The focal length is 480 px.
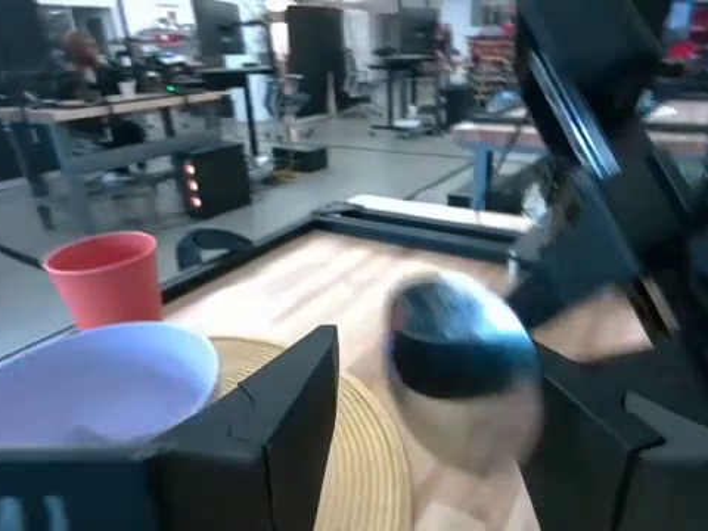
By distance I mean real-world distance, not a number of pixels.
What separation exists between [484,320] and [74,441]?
0.33 metres

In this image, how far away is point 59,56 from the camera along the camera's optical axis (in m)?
3.63

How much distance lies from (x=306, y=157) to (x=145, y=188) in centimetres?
149.8

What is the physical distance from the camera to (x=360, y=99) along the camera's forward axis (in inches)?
229.13

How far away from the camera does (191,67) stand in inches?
161.05

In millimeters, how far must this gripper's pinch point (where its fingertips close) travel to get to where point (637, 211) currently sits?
66

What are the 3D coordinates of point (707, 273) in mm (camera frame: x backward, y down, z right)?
(-107, 2, 84)

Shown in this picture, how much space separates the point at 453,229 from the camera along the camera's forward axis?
2.257 feet

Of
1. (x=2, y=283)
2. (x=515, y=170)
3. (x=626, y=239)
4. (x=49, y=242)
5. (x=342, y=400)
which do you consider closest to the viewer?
(x=626, y=239)

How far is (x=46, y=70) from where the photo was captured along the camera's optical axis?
3.63 meters

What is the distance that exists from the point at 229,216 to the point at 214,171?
35.7cm

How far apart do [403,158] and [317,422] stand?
16.726ft

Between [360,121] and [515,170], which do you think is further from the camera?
[360,121]

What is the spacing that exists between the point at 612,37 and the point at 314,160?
15.869 feet

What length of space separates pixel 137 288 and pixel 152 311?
30 mm

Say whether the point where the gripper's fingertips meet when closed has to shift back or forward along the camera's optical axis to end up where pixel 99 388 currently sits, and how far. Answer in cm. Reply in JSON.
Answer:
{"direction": "forward", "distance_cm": 23.7}

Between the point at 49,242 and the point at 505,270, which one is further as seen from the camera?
the point at 49,242

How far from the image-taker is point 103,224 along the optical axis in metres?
3.49

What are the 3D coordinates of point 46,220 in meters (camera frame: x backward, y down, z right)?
(-3.649, -0.331, -2.268)

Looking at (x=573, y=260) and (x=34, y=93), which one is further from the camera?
(x=34, y=93)

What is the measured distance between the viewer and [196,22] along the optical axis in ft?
12.80

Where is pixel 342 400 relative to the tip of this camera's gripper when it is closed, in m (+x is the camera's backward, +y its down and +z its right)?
(-0.270, 0.087, -0.025)

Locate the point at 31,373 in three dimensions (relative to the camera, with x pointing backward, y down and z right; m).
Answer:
(-0.325, 0.072, -0.212)

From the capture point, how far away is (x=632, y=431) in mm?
60

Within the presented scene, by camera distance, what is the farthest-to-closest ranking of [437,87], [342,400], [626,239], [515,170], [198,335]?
1. [437,87]
2. [515,170]
3. [342,400]
4. [198,335]
5. [626,239]

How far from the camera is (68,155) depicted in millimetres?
3343

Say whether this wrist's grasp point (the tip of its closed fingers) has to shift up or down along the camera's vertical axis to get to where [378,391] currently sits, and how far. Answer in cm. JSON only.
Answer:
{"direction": "down", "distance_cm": 8.3}
